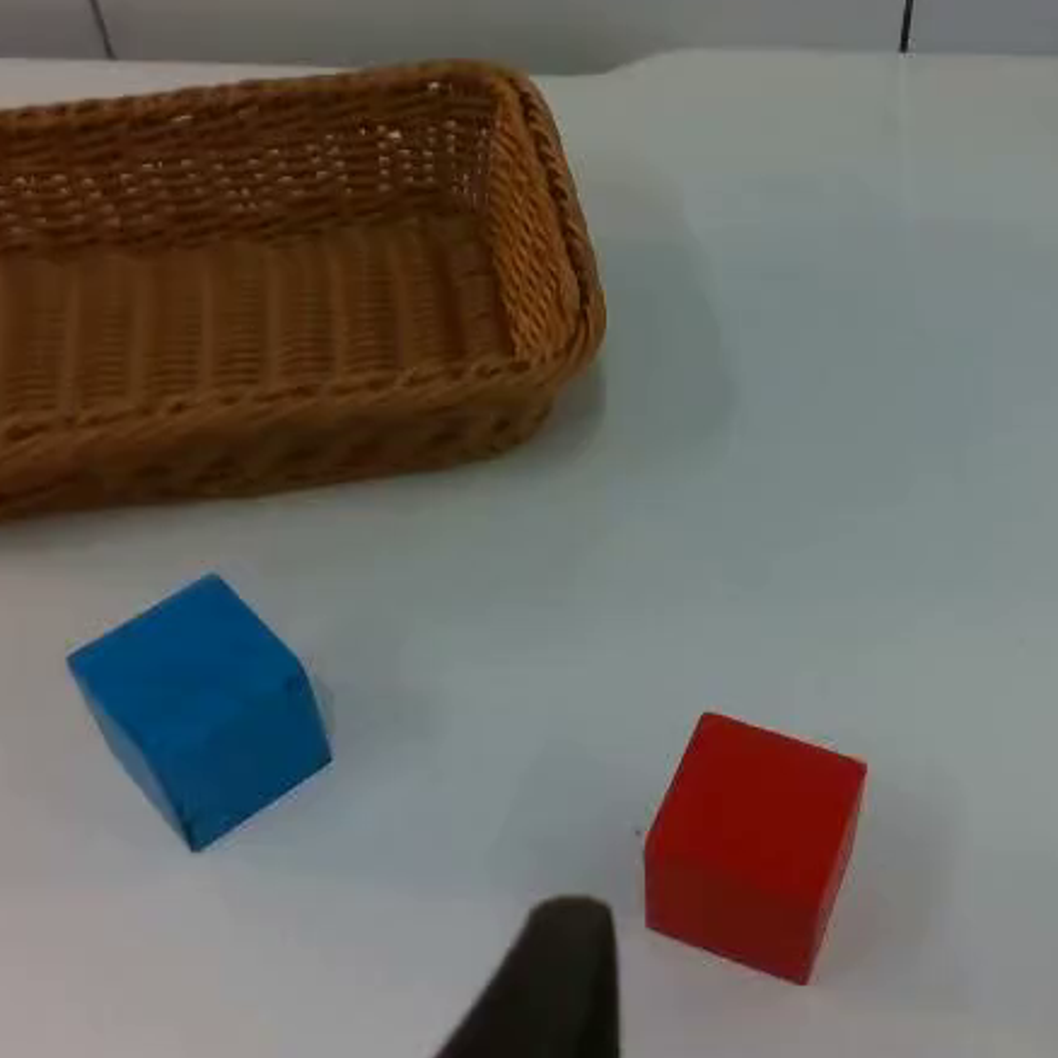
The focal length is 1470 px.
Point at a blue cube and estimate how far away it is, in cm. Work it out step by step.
Position in the image: (201, 706)
Opposite edges: (143, 611), (271, 804)
Span in pixels = √((271 - 143)² + (804 - 611)²) = 232 px
Physical span ≈ 6.9 cm
Distance from the camera = focal length · physical span / span in pixels = 1470 · 6.9 / 232 = 43.7 cm
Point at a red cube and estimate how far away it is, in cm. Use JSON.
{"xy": [754, 844], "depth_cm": 38.0}
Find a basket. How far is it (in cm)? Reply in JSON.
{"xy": [225, 438], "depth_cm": 47.5}
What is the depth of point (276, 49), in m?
0.741
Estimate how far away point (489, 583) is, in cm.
50.6
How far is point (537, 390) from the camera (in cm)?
48.4
